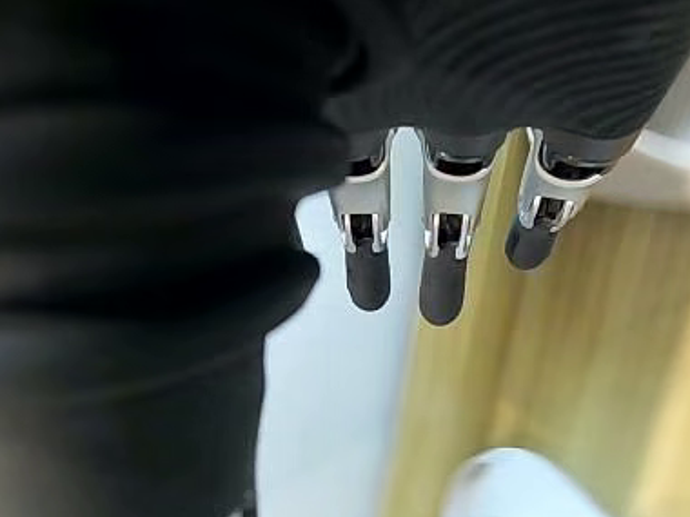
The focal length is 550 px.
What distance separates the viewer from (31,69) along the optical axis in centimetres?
4.0

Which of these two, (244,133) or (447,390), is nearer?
(244,133)

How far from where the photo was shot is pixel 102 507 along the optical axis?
52 millimetres

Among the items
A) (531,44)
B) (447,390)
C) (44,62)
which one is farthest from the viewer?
(447,390)

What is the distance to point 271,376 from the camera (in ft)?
1.201

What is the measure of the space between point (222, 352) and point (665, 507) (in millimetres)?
265

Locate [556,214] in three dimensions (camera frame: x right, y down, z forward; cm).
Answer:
(5.6, -1.2, 14.1)

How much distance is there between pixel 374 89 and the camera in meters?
0.066

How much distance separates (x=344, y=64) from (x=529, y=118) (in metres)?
0.035

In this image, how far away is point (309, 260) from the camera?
64 millimetres

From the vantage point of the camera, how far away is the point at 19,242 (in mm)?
44

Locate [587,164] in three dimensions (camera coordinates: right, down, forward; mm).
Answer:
(50, -20, 111)

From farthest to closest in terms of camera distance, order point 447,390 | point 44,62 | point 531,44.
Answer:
point 447,390 → point 531,44 → point 44,62

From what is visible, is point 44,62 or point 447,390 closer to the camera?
point 44,62

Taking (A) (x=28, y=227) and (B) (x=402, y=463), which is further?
(B) (x=402, y=463)

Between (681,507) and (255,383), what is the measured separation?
25.1cm

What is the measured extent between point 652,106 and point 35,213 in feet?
0.275

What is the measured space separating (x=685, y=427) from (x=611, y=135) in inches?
8.10

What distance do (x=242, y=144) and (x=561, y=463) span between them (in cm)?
32.6

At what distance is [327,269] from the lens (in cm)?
36.7

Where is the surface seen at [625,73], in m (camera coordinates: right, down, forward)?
(0.036, -0.024, 0.069)

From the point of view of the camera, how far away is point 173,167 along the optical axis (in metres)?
0.046

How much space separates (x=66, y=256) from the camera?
0.150 ft
